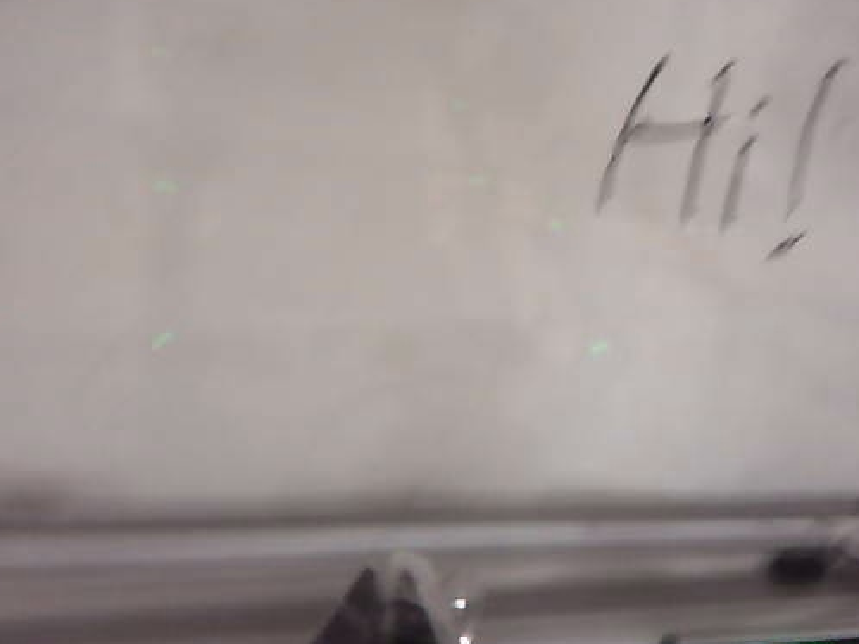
To push the whiteboard @ (256, 138) off the nearer of the photo's left and right edges, which side of it do I poke, right or left?
Options: right | left
right
If the black scribble @ (635, 109) had to be moved to sit on the centre marker, should it go left or right?
Options: right | left
left
